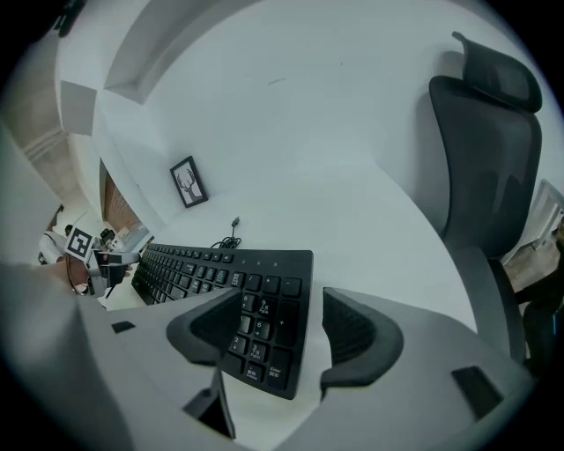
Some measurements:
What distance is the point at column 345, row 264 from the camera at? [inches]

5.5in

Quick one: the point at column 395, row 210 or the keyboard @ column 220, row 269, which is farther out from the camera?

The point at column 395, row 210

For this image, is the point at column 339, row 123 less than 7.2in away from the camera?

No

What's the length of the vector from the keyboard @ column 220, row 269 to the point at column 345, row 264? [inches]

5.3in

Would the point at column 311, row 188 be more than 20in from the camera in this shot?

No

How much distance separates the camera from the point at column 242, row 230? [inches]

10.0in

